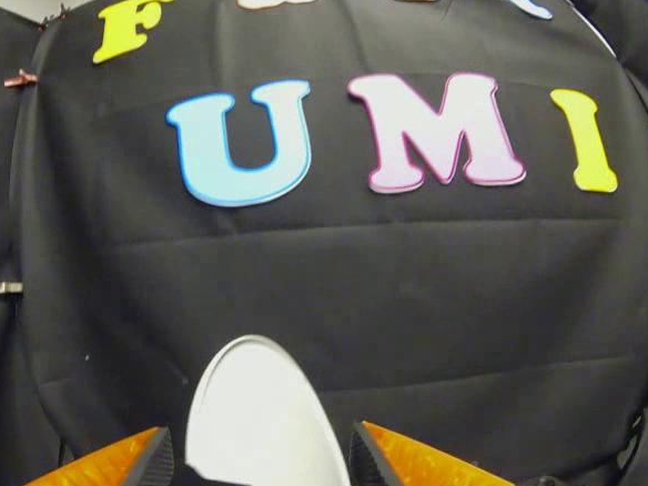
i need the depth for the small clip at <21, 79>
roughly 750mm
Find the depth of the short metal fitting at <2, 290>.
roughly 665mm
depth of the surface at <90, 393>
roughly 748mm
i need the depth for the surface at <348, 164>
roughly 759mm
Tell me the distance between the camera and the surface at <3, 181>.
roughly 716mm
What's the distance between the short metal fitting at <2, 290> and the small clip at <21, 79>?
roughly 789mm
